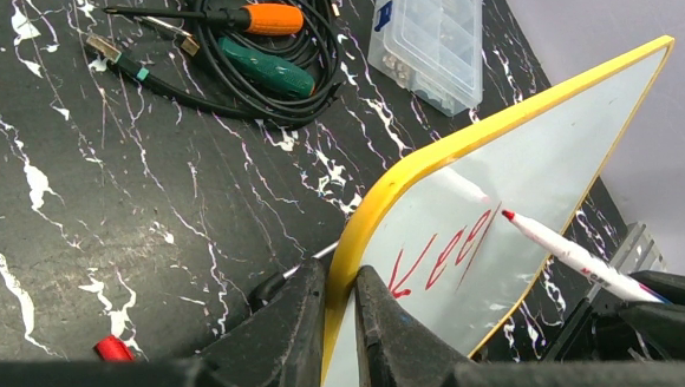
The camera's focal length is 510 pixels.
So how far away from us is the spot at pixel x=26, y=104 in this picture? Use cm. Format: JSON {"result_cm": 31.6}
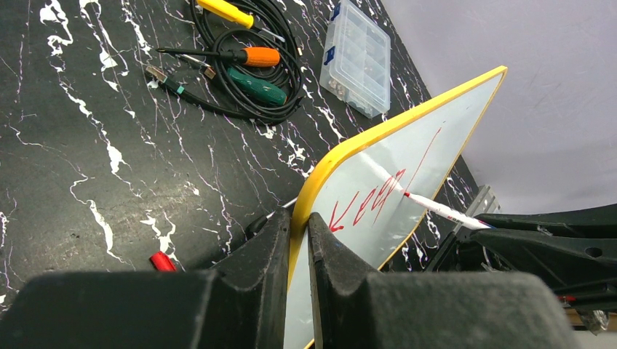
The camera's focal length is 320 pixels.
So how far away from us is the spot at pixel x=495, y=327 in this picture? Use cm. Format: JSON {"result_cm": 3.0}
